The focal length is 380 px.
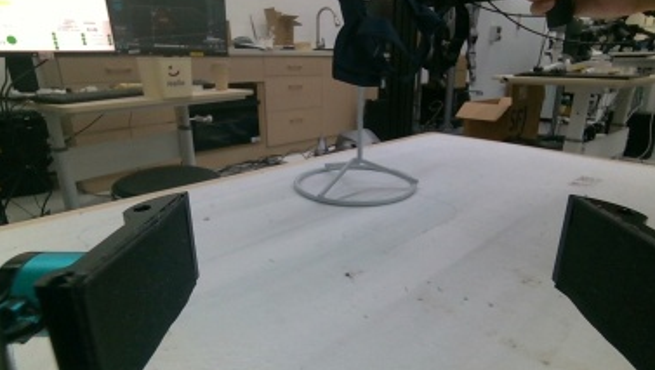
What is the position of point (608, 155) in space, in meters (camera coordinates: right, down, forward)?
(1.668, -0.175, 2.177)

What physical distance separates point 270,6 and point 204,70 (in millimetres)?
1262

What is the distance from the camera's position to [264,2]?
2879mm

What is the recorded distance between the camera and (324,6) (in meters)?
3.183

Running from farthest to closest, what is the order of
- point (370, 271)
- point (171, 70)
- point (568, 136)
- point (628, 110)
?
point (628, 110) > point (568, 136) > point (171, 70) > point (370, 271)

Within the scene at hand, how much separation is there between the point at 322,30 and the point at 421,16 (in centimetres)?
318.3

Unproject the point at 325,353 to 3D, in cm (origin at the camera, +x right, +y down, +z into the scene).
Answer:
(-0.1, 8.1, 18.1)

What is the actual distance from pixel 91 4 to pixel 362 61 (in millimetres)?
1650

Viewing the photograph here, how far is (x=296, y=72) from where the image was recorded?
116.56 inches

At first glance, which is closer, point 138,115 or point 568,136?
point 568,136

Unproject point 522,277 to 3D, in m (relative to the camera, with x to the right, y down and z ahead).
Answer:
(0.129, 0.061, 0.244)

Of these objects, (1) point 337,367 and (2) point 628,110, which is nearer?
(1) point 337,367

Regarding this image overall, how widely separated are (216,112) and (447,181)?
2.462 m

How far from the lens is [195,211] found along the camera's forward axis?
0.354m

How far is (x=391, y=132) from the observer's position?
108.30 inches

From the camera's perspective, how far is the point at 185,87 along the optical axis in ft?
4.758

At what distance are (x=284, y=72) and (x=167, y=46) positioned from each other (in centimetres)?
121.8

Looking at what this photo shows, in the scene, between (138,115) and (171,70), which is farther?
(138,115)

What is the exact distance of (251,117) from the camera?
113.42 inches

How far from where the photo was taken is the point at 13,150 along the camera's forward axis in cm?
208.6

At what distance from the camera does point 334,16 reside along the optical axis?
326.7 cm

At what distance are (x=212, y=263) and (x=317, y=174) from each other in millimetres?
217

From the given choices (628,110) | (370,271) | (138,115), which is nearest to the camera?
(370,271)
